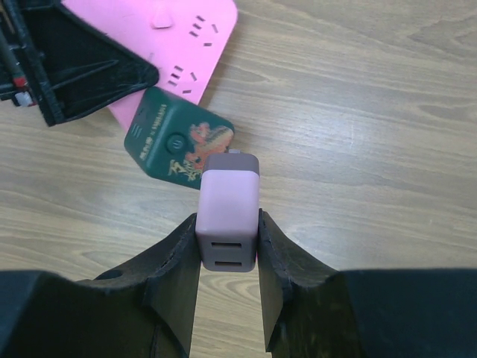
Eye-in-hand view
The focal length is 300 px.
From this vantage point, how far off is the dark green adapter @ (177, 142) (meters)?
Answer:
0.205 meters
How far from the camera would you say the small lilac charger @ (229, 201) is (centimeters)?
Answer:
12.4 centimeters
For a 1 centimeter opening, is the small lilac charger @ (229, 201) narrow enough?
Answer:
no
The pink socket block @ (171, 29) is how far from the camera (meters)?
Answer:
0.224 meters
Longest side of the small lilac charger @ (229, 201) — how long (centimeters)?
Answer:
5.7 centimeters
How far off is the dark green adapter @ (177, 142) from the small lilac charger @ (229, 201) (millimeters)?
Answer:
97 millimeters
